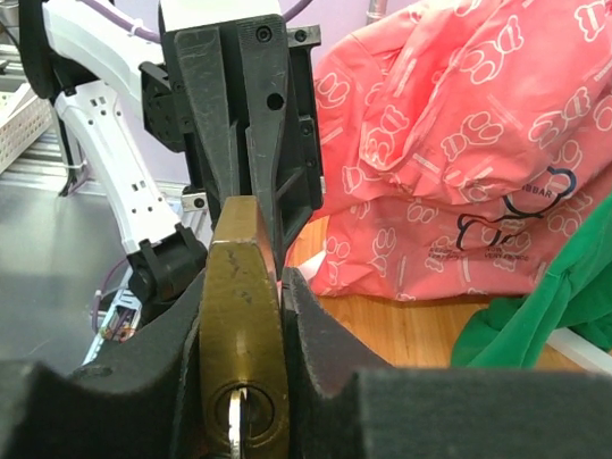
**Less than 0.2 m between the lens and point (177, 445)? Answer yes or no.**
Yes

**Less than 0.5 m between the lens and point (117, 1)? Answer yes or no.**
No

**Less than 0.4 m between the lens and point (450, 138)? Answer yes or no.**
No

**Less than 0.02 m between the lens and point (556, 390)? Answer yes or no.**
No

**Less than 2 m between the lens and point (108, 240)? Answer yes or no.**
Yes

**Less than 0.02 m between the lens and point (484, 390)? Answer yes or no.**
No

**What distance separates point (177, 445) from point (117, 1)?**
Approximately 0.734 m

